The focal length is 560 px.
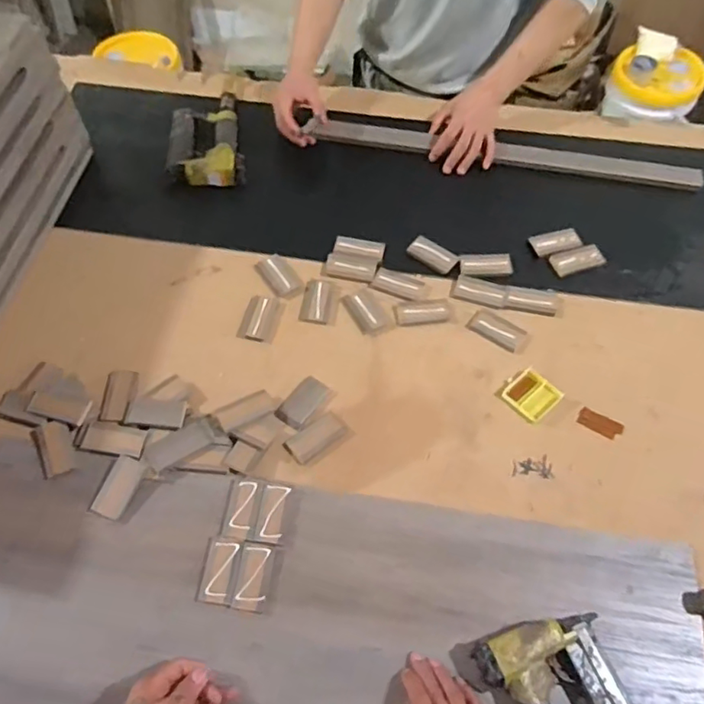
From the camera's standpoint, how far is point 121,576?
0.661 meters

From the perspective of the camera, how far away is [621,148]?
3.675ft

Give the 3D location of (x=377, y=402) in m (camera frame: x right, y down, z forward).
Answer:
(0.036, 0.077, 0.807)

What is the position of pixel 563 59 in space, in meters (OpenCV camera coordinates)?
(0.789, -1.084, 2.285)

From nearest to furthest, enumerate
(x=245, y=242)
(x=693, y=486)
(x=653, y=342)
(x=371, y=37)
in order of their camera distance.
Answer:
(x=693, y=486), (x=653, y=342), (x=245, y=242), (x=371, y=37)

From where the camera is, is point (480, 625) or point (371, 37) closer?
point (480, 625)

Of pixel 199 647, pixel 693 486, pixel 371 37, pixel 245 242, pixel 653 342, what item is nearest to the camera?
pixel 199 647

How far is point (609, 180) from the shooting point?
1087 millimetres

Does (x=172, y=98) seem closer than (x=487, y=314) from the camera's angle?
No

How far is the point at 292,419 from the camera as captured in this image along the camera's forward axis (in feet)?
2.576

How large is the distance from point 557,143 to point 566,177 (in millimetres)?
64

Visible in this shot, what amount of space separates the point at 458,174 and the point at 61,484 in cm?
85.7

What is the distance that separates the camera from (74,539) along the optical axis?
687mm

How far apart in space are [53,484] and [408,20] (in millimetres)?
1013

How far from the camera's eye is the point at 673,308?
901 millimetres

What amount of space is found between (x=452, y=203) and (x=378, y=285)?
253 millimetres

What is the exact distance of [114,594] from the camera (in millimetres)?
651

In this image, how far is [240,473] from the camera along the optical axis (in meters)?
0.736

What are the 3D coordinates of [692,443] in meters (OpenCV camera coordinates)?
(0.483, 0.133, 0.801)

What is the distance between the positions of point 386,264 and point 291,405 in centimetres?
30.5

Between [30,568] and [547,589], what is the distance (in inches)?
25.37

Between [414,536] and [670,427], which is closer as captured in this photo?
[414,536]

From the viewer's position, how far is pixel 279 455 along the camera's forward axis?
2.468ft
